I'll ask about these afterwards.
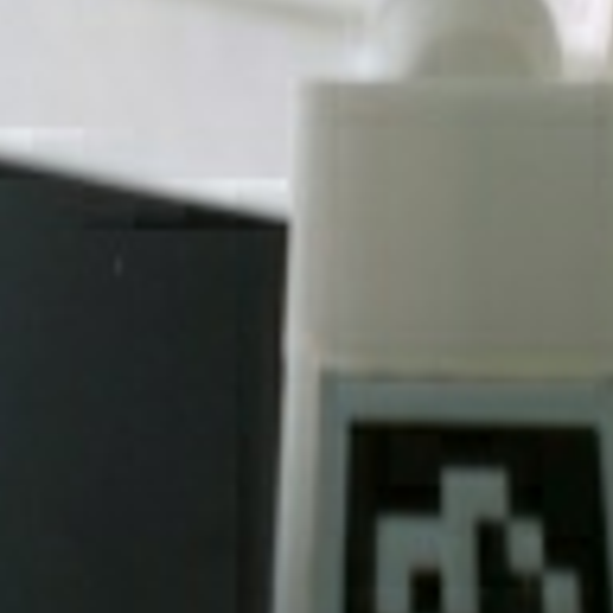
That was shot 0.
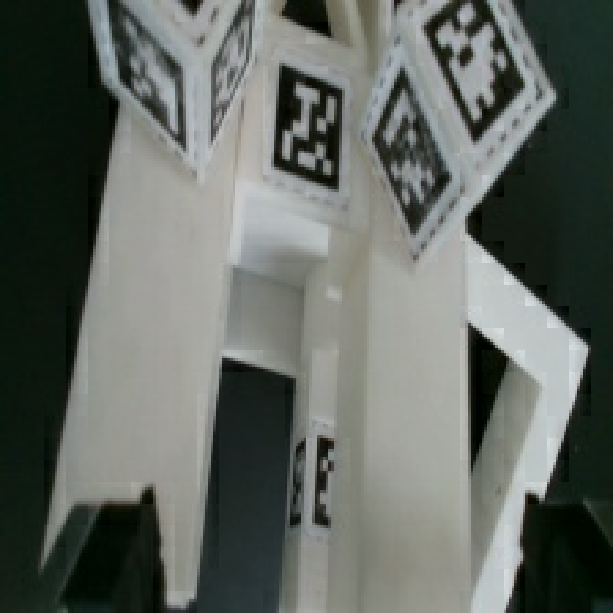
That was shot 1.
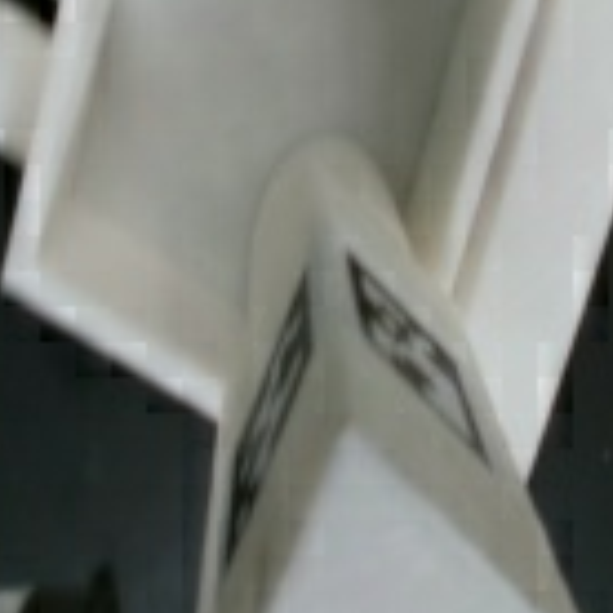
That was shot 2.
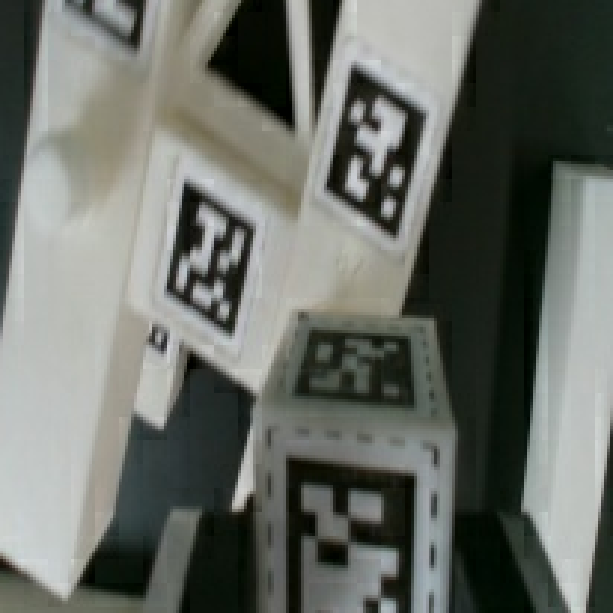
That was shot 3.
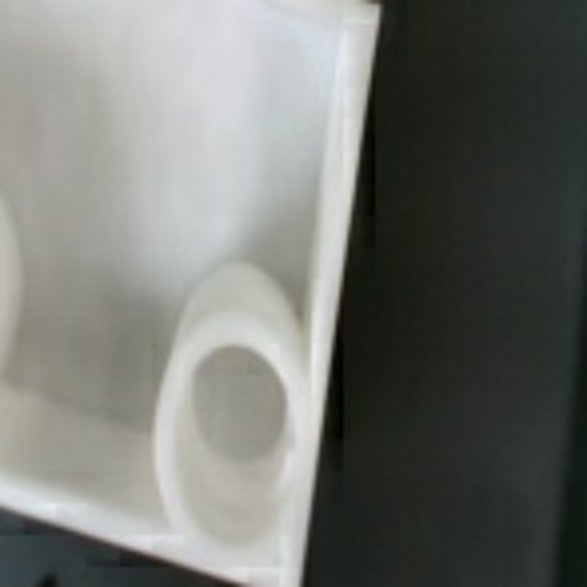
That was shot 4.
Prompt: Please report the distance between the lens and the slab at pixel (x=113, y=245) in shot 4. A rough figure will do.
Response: 0.15 meters

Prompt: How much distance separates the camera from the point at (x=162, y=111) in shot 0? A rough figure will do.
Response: 0.16 meters

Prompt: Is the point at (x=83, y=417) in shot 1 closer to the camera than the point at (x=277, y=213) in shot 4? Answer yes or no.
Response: yes

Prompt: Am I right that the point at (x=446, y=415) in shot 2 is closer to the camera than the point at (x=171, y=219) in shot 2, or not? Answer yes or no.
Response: yes

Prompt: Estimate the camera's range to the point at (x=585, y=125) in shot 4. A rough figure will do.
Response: 0.15 meters

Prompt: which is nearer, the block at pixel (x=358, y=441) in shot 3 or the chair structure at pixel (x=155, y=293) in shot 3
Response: the block

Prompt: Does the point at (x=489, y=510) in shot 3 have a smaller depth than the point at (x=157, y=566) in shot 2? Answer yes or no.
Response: no

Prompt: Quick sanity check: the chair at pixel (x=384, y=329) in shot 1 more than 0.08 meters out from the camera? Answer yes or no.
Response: yes

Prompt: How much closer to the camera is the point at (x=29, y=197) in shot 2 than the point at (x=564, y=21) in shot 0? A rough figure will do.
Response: 0.03 meters

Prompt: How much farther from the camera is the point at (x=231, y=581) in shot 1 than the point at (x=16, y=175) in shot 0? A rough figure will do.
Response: 0.04 meters

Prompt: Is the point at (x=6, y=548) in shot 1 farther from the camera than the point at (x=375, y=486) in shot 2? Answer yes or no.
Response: yes

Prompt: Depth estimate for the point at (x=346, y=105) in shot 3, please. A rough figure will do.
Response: 0.12 meters

